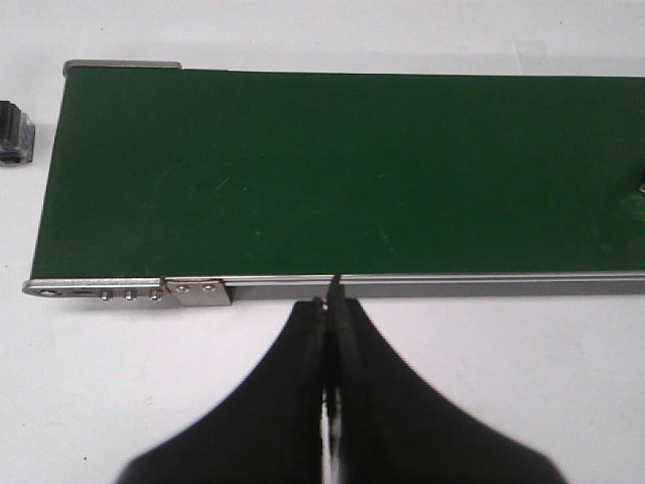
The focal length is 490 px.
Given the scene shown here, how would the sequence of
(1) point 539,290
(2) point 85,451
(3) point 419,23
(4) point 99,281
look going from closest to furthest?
(4) point 99,281 → (2) point 85,451 → (1) point 539,290 → (3) point 419,23

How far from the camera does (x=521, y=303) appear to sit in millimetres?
377

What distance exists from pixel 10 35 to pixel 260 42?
21.1 cm

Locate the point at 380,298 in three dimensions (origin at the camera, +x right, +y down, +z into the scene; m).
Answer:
(0.043, 0.059, 0.370)

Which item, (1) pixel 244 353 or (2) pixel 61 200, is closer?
(2) pixel 61 200

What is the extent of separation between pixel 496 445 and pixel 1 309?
0.381 m

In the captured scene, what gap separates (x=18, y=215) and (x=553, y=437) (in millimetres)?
416

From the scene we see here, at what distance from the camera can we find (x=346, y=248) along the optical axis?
308mm

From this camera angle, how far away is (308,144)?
0.333 metres

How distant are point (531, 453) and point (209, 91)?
325 mm

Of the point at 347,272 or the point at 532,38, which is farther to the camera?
the point at 532,38

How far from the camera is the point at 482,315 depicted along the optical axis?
371 millimetres

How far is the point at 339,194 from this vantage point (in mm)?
321

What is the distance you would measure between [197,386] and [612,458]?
290 mm

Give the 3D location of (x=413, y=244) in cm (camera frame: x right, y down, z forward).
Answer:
(5.7, 1.6, 31.2)

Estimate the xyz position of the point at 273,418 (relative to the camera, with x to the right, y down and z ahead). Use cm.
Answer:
(-0.6, 2.5, 6.3)

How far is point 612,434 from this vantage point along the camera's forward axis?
1.141ft

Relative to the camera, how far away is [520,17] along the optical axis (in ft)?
1.560

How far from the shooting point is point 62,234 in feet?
0.981

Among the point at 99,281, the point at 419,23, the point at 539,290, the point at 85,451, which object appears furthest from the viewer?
the point at 419,23

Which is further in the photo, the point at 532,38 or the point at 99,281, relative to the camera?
the point at 532,38

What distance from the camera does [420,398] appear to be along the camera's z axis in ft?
0.224

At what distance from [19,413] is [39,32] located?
12.13 inches
